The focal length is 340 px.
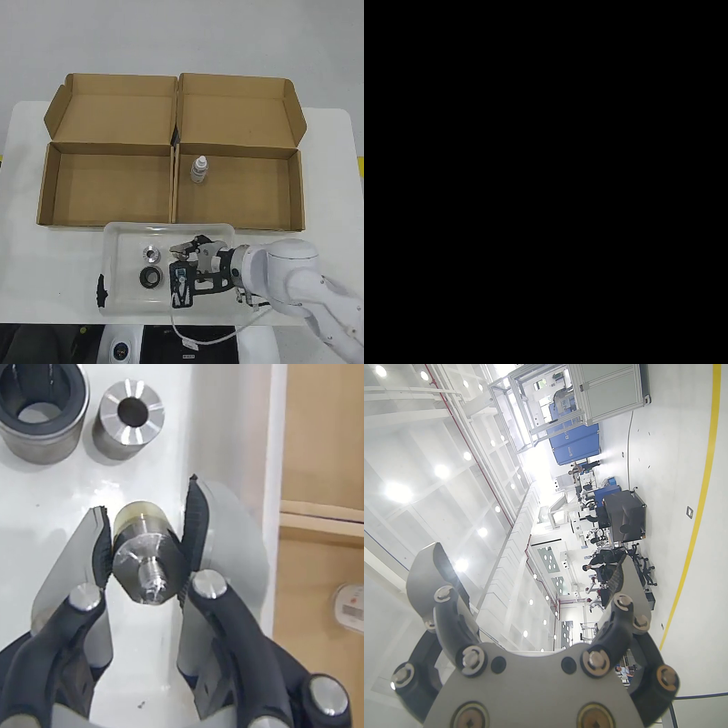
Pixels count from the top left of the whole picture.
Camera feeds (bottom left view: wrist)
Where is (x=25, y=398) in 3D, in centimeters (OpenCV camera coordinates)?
(-9.8, -9.1, 19.5)

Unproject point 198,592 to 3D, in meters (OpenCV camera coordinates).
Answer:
(0.004, 0.012, 0.091)

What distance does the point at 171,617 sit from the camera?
0.258 meters

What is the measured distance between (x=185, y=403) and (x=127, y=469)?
0.069m

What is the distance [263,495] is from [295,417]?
148mm

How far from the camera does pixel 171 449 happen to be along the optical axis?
0.249 meters

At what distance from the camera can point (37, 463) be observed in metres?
0.212

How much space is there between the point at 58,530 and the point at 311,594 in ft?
0.687

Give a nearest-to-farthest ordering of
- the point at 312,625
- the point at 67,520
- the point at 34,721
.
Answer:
the point at 34,721 < the point at 67,520 < the point at 312,625

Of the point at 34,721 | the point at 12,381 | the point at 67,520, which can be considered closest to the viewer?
the point at 34,721

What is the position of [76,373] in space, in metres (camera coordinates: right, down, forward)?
(-0.053, -0.086, 0.157)

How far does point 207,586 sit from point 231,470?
0.405 feet

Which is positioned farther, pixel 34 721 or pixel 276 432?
pixel 276 432

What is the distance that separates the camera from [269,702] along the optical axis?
0.068m

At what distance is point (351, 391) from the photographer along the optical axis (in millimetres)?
297

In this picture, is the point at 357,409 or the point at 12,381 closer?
the point at 12,381

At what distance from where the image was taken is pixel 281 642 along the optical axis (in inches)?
11.31

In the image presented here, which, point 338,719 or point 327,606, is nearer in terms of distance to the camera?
point 338,719

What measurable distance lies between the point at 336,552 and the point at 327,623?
0.201ft

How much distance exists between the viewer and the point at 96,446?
22.9cm

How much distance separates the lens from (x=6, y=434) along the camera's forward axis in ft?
0.515

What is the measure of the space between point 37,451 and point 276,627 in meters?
0.222

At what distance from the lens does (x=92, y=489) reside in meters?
0.232
